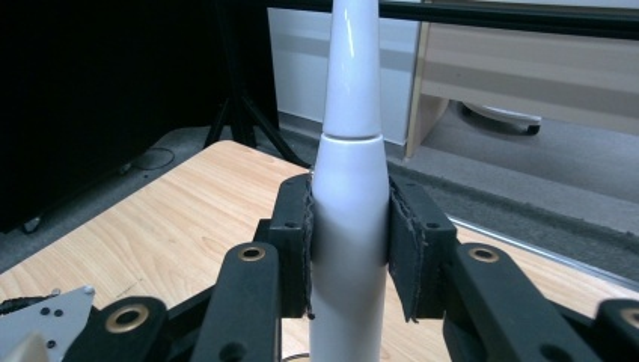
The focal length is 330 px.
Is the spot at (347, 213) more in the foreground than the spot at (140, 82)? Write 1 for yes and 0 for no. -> 1
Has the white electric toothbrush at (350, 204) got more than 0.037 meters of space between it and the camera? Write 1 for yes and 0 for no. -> 1
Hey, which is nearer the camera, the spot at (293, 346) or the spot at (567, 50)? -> The spot at (293, 346).
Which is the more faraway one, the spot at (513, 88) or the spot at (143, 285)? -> The spot at (513, 88).
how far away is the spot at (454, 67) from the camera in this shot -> 1.204 meters.
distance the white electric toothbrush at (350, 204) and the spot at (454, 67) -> 1.296 meters.
